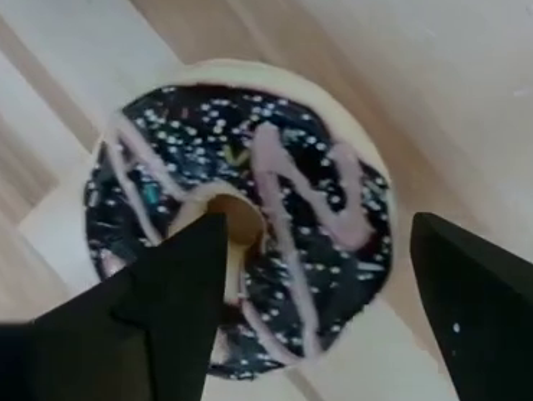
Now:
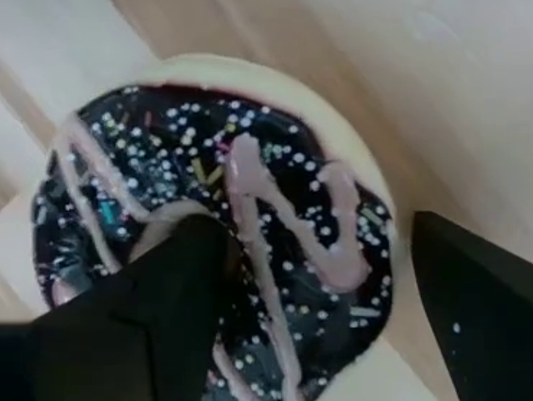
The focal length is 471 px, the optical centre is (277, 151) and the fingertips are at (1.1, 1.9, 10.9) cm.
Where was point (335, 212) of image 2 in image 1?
[343, 183]
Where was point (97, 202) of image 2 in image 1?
[141, 185]
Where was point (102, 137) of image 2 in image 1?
[146, 130]
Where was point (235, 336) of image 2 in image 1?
[261, 295]
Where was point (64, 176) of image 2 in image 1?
[112, 164]
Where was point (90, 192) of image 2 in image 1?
[134, 176]
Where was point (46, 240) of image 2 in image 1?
[96, 220]
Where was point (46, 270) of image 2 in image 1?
[97, 245]
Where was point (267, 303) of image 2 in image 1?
[288, 264]
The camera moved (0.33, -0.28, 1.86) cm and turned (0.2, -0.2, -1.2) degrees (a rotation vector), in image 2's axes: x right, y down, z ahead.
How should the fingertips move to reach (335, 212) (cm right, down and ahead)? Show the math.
In image 1: (343, 183)
Lens distortion: small
Corrected for the turn = (343, 183) rotated by (-0.2, 0.2, 1.2) degrees = (344, 186)
Parallax in y = 186 - 212 = -26 px
Pixels from centre = 186 - 151 = 35 px
Depth = (focal length · move down - pixels from centre · move ahead) / parallax = (471 · (-0.28) - 35 · 1.86) / (-26) = (-131.88 - 65.1) / (-26) = -196.98 / (-26) = 7.6 cm
Right of the camera = (x - centre x) · depth / focal length = (335 - 277) · 7.6 / 471 = 0.9 cm
Down from the camera = (y - centre y) · depth / focal length = (212 - 151) · 7.6 / 471 = 1.0 cm
Offset = (right, down, depth) - fingertips = (0.9, 1.0, 7.6) - (1.1, 1.9, 10.9) = (-0.2, -0.9, -3.3) cm
Between the fingers? no
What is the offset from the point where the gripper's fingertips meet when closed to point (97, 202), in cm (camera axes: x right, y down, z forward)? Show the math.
In image 1: (141, 185)
Lens distortion: small
Corrected for the turn = (141, 185) rotated by (-0.2, 0.2, 1.2) degrees = (142, 184)
Parallax in x = 142 - 97 = 45 px
Pixels from centre = 142 - 277 = -135 px
Depth = (focal length · move right - pixels from centre · move ahead) / parallax = (471 · 0.33 - (-135) · 1.86) / 45 = (155.43 - (-251.1)) / 45 = 406.53 / 45 = 9.0 cm
Right of the camera = (x - centre x) · depth / focal length = (97 - 277) · 9.0 / 471 = -3.4 cm
Down from the camera = (y - centre y) · depth / focal length = (202 - 151) · 9.0 / 471 = 1.0 cm
Offset = (right, down, depth) - fingertips = (-3.4, 1.0, 9.0) - (1.1, 1.9, 10.9) = (-4.5, -0.9, -1.9) cm
Between the fingers? maybe
